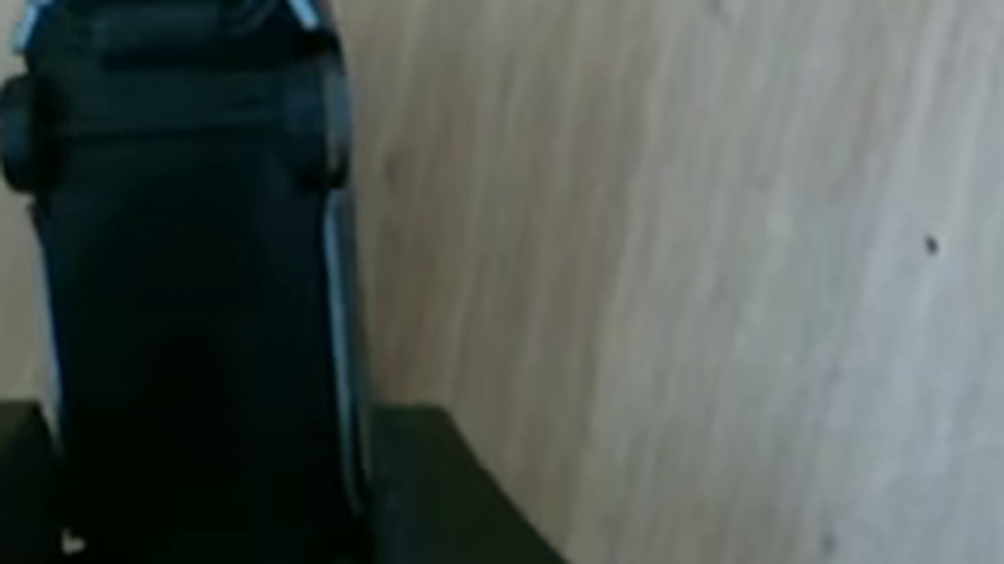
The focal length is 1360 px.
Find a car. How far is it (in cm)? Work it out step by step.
Position in the image: (176, 253)
Endpoints: (51, 333), (358, 315)
Size in the image = sqrt((358 - 51)^2 + (333 - 315)^2) = 308 px
True size ≈ 2.5 cm
Depth = focal length * true size / size in the image = 1360 * 2.5 / 308 = 11.0 cm
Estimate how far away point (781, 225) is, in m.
0.133
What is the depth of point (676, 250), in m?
0.133
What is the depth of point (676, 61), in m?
0.135
